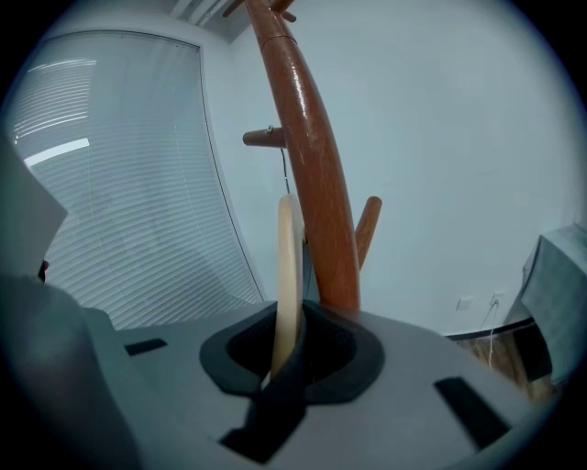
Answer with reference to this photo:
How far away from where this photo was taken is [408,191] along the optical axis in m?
0.428

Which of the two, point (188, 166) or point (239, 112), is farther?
point (239, 112)

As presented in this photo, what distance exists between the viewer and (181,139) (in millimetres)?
411

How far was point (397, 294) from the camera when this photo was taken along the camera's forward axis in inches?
21.93

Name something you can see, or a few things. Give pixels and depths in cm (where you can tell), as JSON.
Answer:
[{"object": "pale wooden hanger", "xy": [288, 267]}, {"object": "brown coat rack", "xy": [315, 183]}, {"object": "short peg", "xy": [262, 138], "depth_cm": 11.7}]

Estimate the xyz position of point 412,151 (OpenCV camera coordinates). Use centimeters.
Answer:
(42.7, -29.8, 36.9)

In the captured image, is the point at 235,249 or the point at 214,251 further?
the point at 235,249

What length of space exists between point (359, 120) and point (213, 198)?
68.5cm

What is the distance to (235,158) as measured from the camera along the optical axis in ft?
1.996

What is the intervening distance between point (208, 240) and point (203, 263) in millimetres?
98

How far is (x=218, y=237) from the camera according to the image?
1.857ft

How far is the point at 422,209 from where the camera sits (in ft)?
1.372

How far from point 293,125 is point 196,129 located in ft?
2.317

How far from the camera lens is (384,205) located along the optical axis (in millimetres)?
491

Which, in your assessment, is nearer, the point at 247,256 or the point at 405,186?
the point at 405,186

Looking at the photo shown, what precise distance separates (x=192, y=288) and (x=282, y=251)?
0.572 metres

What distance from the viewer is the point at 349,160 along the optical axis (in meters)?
0.498

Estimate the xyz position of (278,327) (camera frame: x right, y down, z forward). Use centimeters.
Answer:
(-1.1, 6.3, 8.3)
